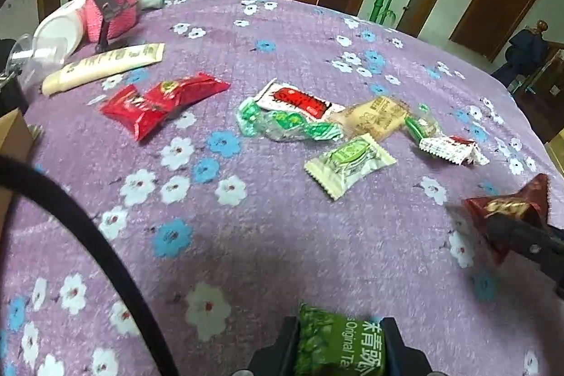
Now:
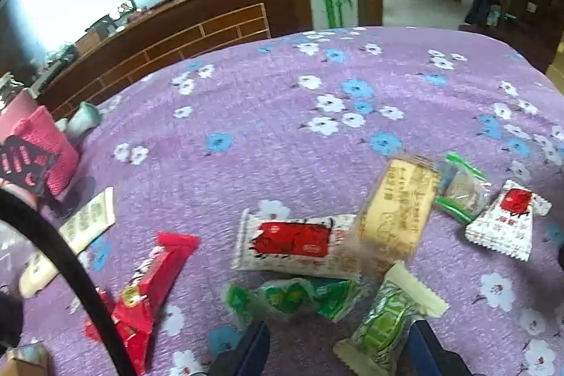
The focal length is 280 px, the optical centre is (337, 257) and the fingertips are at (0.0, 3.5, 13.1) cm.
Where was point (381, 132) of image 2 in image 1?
[380, 85]
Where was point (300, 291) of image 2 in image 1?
[298, 118]
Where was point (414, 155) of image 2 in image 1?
[398, 99]
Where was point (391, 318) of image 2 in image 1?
[356, 147]
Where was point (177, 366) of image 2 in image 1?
[172, 145]
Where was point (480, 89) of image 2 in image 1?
[464, 92]
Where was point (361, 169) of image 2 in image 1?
[359, 95]
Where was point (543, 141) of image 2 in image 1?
[500, 142]
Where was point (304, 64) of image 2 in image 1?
[343, 31]
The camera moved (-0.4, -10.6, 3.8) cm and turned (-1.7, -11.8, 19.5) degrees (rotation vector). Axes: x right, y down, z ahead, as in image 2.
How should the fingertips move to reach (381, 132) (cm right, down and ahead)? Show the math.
Same point in image 1: (380, 85)
Lens distortion: too large to triangulate
Estimated depth ≈ 20.2 cm
Right of the camera ≈ 3.4 cm
Down from the camera ≈ -9.7 cm
Offset = (right, down, depth) − fingertips = (3.4, -9.7, 20.2) − (0.0, 3.5, 13.1) = (3.4, -13.2, 7.1) cm
Between the fingers? no
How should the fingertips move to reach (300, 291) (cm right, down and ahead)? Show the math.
Same point in image 1: (298, 118)
Lens distortion: too large to triangulate
Estimated depth ≈ 13.3 cm
Right of the camera = (x − centre x) × depth ÷ focal length = (300 − 337) × 13.3 ÷ 280 = -1.8 cm
Down from the camera = (y − centre y) × depth ÷ focal length = (291 − 257) × 13.3 ÷ 280 = 1.6 cm
Offset = (right, down, depth) − fingertips = (-1.8, 1.6, 13.3) − (0.0, 3.5, 13.1) = (-1.8, -1.9, 0.2) cm
Between the fingers? maybe
